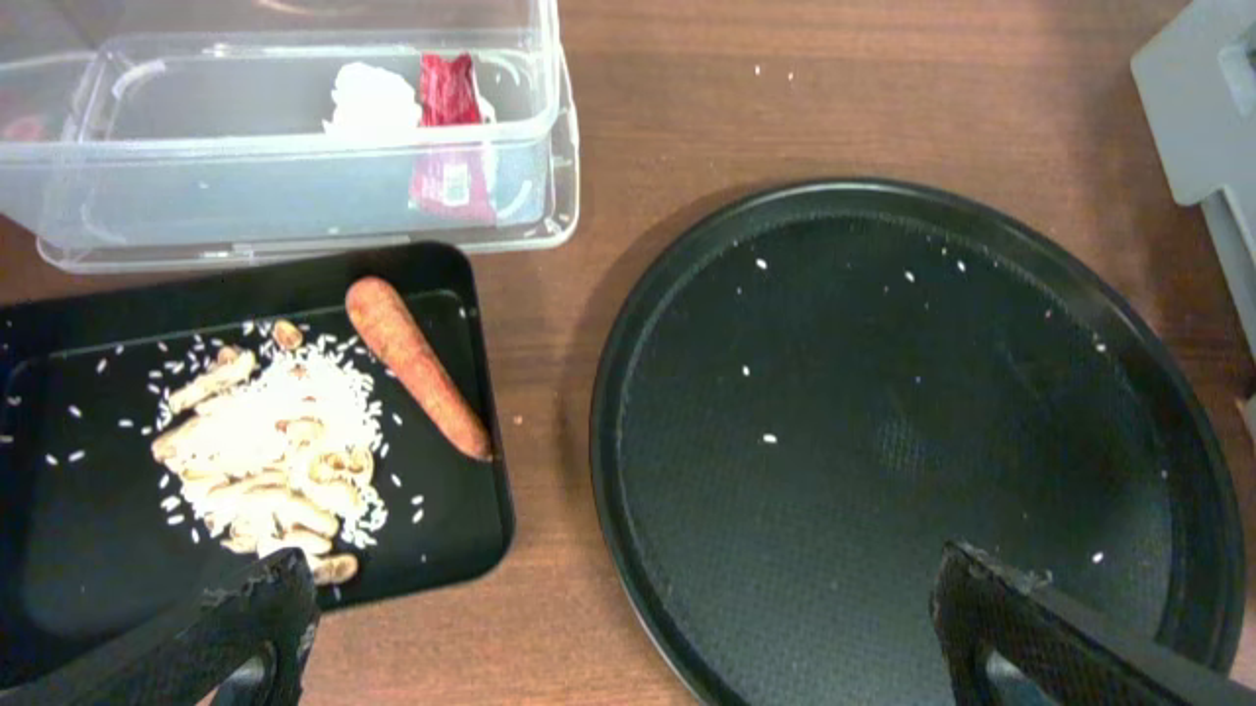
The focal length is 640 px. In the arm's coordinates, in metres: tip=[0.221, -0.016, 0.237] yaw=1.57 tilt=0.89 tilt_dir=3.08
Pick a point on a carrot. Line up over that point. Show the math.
Carrot: at (381, 316)
Spot straight below the gripper: (589, 629)
Offset right in the image ≈ -0.118 m
Offset up in the image ≈ 0.155 m
Image right, in the arm's axes = (cos(yaw), sin(yaw)) = (cos(1.57), sin(1.57)) = (0.001, 1.000)
Image up, in the arm's axes = (-sin(yaw), cos(yaw)) = (-1.000, 0.001)
Move = offset right · image right + offset up · image up = -0.118 · (0.001, 1.000) + 0.155 · (-1.000, 0.001) = (-0.155, -0.118) m
New position = tip + move = (0.221, -0.016) + (-0.155, -0.118) = (0.066, -0.134) m
Length of the move = √((-0.155)² + (-0.118)²) = 0.195 m
Lined up to begin with (within 0.02 m)? 0.195 ≥ 0.02, so no
